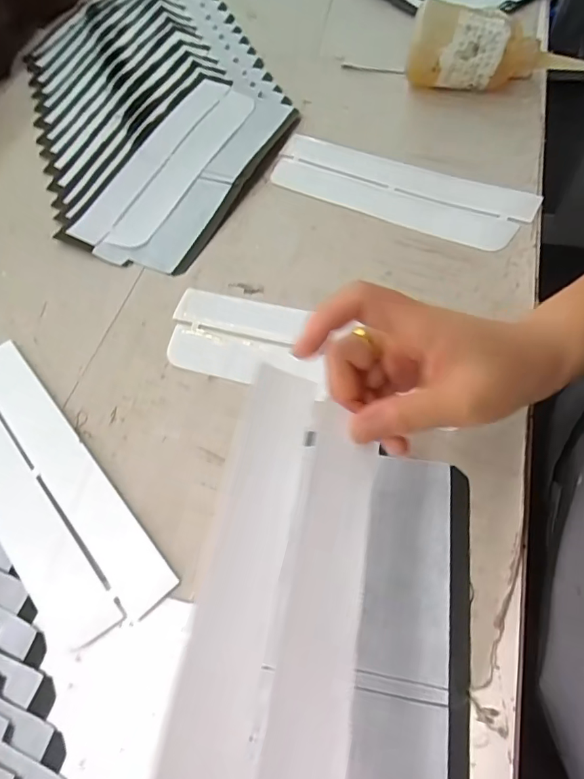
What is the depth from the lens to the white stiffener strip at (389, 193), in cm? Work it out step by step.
Edge pixels: (279, 159), (530, 222)
Actual size across the line of sight ≈ 22.0 cm
Apparent size = √((530 - 279)² + (222 - 159)²) = 259 px
Focal length ≈ 470 px
Depth = focal length · actual size / apparent size = 470 · 22.0 / 259 = 39.9 cm
